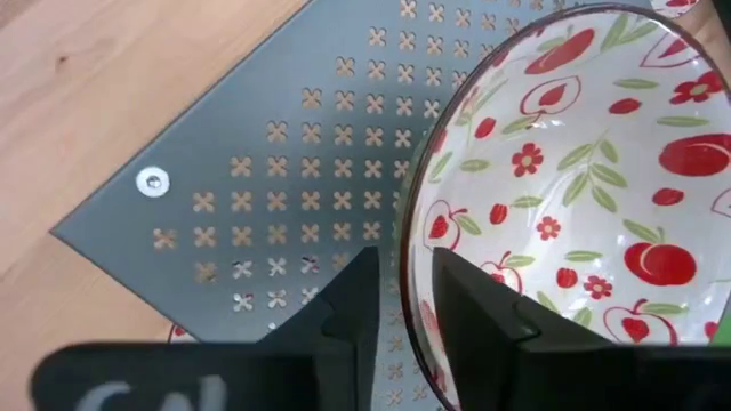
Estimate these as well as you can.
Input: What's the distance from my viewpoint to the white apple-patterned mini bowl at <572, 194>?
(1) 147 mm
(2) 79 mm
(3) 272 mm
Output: (1) 147 mm
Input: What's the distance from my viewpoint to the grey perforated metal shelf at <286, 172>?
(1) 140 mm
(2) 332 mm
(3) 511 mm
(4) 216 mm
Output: (1) 140 mm
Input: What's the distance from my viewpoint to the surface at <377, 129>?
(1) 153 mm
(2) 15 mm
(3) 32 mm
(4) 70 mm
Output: (1) 153 mm
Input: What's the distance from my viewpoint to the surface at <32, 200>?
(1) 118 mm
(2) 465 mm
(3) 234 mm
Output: (3) 234 mm
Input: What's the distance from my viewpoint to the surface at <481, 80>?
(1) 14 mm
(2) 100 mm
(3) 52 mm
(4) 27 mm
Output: (2) 100 mm
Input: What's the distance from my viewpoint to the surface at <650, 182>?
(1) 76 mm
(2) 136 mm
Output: (2) 136 mm
